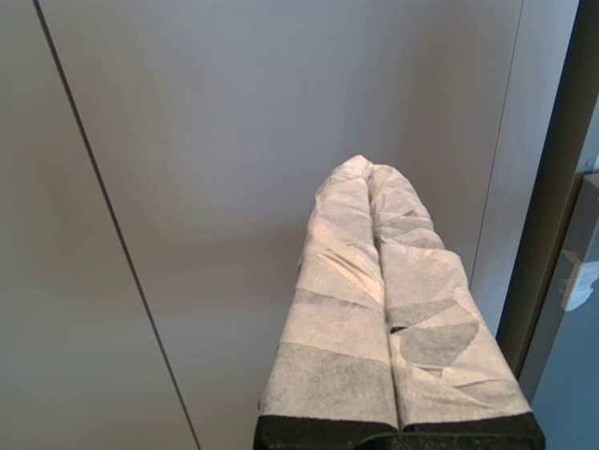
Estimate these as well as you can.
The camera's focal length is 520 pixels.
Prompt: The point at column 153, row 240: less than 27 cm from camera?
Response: No.

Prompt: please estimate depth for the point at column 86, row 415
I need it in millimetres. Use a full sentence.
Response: From the lens, the point at column 86, row 415 is about 846 mm away.

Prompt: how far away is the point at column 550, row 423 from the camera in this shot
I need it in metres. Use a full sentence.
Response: The point at column 550, row 423 has a depth from the camera of 0.871 m.

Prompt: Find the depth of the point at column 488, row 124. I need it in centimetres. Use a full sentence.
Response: Along the camera's viewing axis, the point at column 488, row 124 is 56.0 cm out.

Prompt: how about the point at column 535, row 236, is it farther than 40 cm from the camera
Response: Yes.

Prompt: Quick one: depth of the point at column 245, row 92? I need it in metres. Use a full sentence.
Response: Measured from the camera, the point at column 245, row 92 is 0.508 m away.

